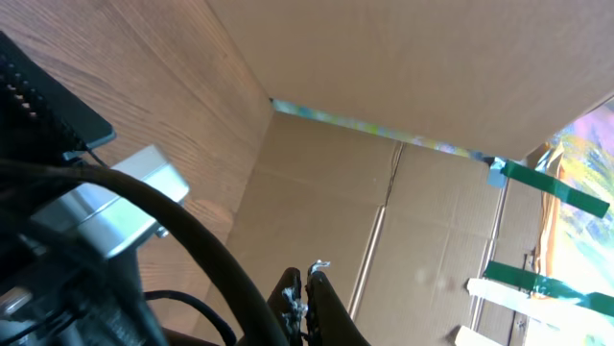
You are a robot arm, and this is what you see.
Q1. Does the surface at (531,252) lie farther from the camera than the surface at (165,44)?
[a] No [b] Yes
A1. b

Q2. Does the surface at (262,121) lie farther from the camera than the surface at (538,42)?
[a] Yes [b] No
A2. a

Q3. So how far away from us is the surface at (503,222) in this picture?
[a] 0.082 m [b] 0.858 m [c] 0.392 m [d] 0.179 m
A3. b

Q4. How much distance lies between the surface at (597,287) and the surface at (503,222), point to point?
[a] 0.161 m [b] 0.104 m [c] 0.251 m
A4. c

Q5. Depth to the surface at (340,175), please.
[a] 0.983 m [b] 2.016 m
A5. a

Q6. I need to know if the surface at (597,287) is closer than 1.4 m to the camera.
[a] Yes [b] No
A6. a

